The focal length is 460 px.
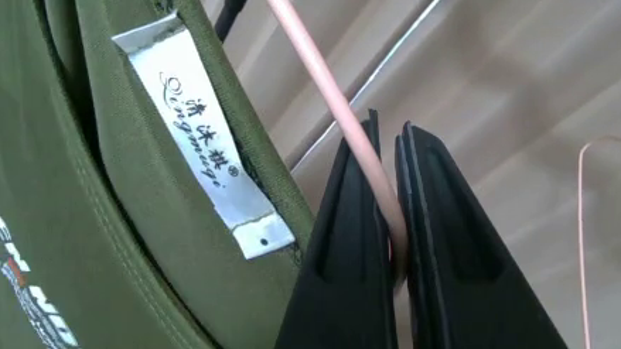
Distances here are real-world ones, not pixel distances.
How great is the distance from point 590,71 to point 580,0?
87 millimetres

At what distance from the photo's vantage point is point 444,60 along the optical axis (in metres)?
0.641

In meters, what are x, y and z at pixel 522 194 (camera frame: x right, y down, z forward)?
(0.320, 0.030, 0.662)

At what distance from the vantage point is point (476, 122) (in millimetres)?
656

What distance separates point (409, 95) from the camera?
0.712m

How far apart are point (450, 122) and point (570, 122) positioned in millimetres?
173

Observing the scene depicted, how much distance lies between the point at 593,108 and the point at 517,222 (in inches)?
8.75

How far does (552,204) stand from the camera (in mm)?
639

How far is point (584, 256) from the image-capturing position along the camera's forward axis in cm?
64.5

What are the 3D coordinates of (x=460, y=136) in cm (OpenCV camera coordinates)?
(23.3, -5.9, 68.8)

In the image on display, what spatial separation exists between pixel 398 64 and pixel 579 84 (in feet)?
0.858

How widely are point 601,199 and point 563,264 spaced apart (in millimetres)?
135

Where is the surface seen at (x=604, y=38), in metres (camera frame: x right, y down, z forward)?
(0.344, -0.159, 0.496)

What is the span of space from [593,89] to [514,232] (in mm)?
265

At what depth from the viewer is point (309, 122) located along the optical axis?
879mm

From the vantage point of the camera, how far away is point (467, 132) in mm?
675

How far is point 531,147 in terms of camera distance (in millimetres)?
619

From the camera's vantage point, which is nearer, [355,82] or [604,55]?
[604,55]

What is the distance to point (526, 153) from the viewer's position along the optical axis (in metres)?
0.629

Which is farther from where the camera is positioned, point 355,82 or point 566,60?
point 355,82
